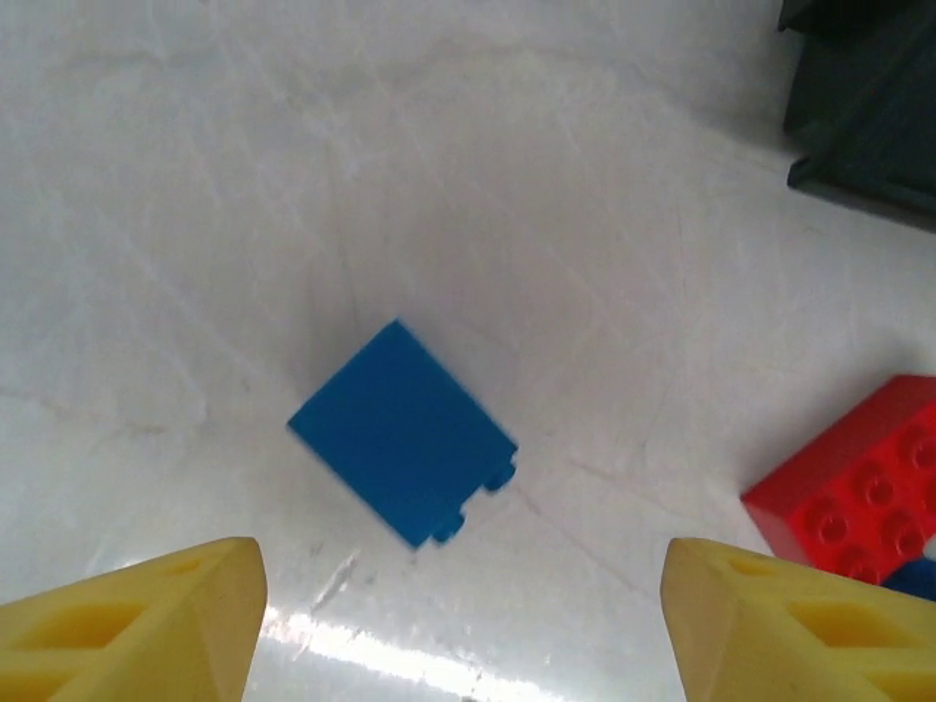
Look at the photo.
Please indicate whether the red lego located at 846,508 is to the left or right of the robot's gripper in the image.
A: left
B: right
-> B
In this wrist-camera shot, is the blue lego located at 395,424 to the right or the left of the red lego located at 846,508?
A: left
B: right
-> A
